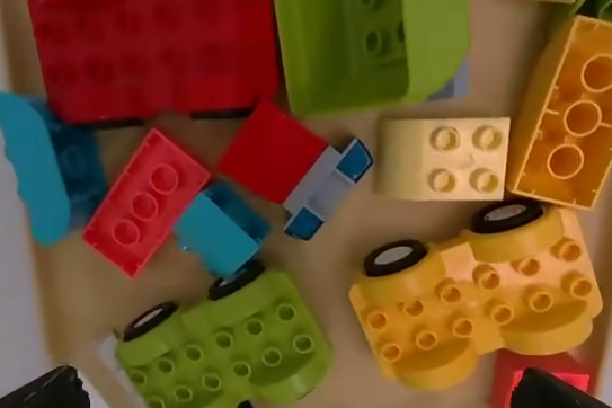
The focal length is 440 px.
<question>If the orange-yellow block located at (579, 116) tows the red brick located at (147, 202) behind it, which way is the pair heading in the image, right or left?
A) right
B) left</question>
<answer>A</answer>
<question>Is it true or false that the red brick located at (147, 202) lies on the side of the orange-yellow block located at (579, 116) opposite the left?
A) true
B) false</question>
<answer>B</answer>
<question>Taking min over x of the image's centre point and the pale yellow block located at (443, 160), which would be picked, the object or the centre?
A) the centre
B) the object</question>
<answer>A</answer>
